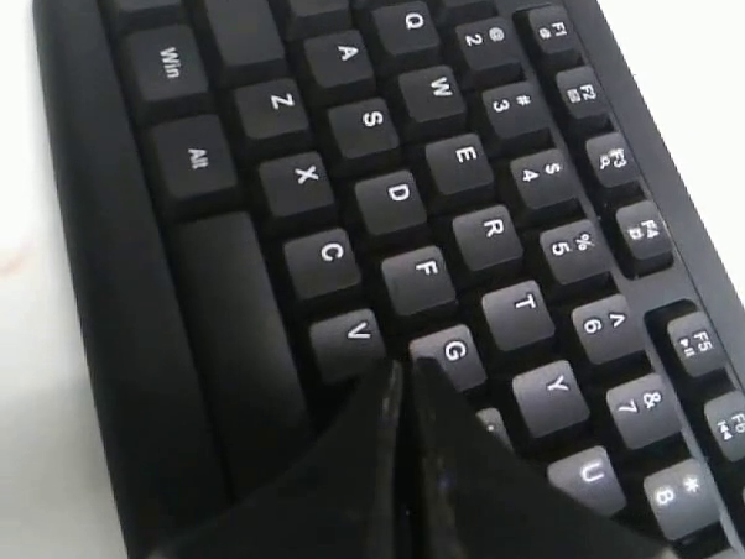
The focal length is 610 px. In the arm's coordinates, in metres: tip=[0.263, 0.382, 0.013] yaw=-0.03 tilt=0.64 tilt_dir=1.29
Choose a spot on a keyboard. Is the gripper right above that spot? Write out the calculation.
Keyboard: at (314, 184)
Spot straight below the gripper: (397, 435)
Offset right in the picture ≈ -0.020 m
Offset up in the picture ≈ 0.053 m
Picture right, in the arm's axes = (cos(yaw), sin(yaw)) = (cos(-0.03), sin(-0.03)) = (1.000, -0.030)
Picture up, in the arm's axes = (-sin(yaw), cos(yaw)) = (0.030, 1.000)
Move = offset right * picture right + offset up * picture up = -0.020 * (1.000, -0.030) + 0.053 * (0.030, 1.000) = (-0.018, 0.054) m
Goal = tip + move = (0.263, 0.382) + (-0.018, 0.054) = (0.245, 0.436) m
Distance to move = sqrt((-0.018)^2 + 0.054^2) = 0.057 m
Lined up (within 0.02 m)? 0.057 >= 0.02, so no
